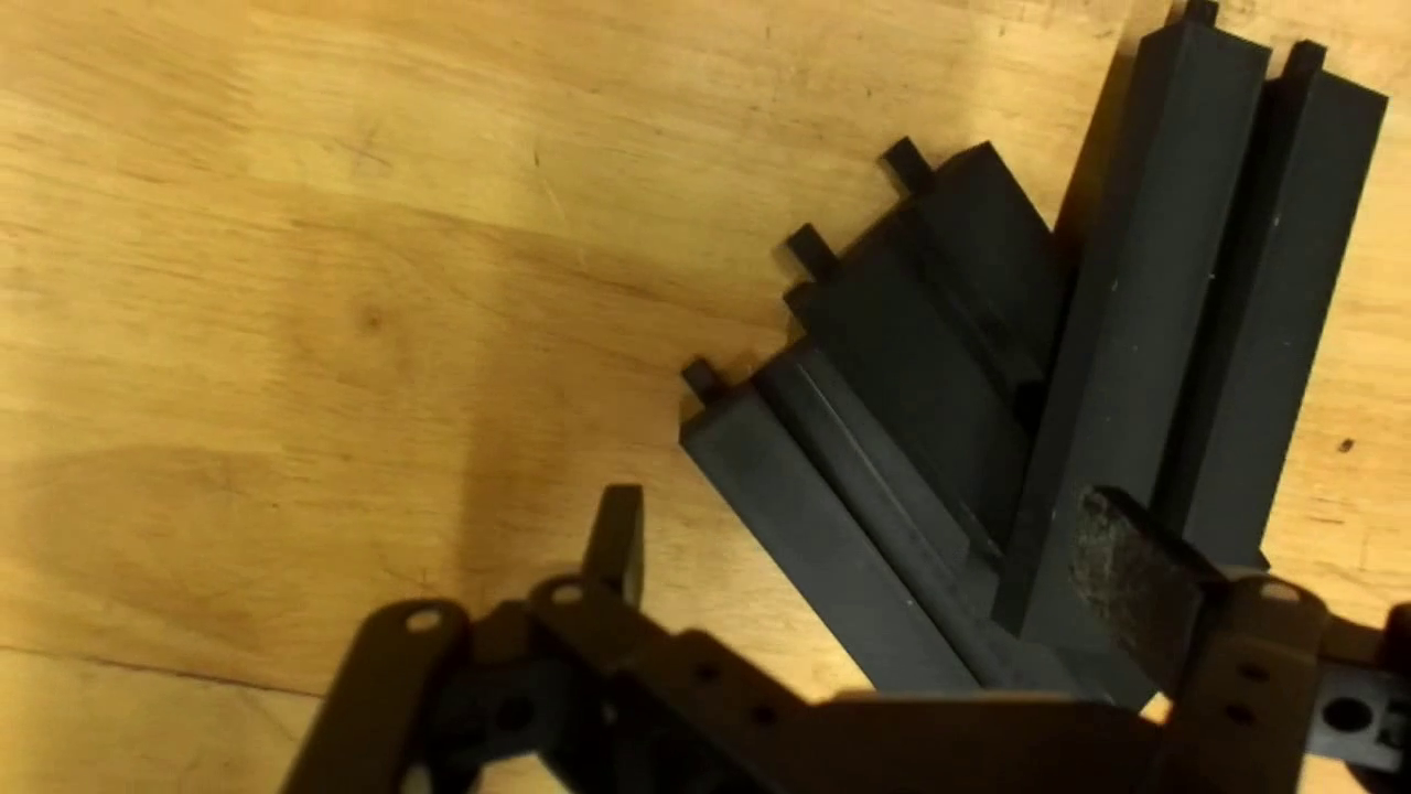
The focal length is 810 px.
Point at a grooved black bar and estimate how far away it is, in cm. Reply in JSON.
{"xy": [1197, 70], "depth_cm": 19.1}
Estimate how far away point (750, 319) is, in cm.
22.6
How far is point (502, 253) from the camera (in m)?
0.22
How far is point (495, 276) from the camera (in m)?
0.22
